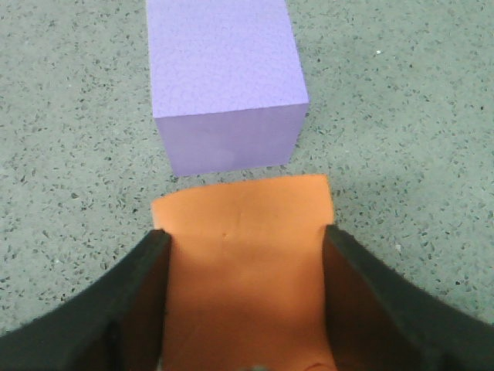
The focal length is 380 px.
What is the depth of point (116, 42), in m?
0.230
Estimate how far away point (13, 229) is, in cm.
18.3
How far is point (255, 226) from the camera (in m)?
0.116
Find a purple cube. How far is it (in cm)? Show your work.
Position in the image: (230, 98)
Opposite edges: (151, 88), (304, 79)
Size in pixels = √((304 − 151)² + (88 − 79)²) = 153 px
Real size ≈ 6.0 cm
Distance from the camera = focal length × real size ÷ size in pixels = 380 × 6.0 ÷ 153 = 14.9 cm
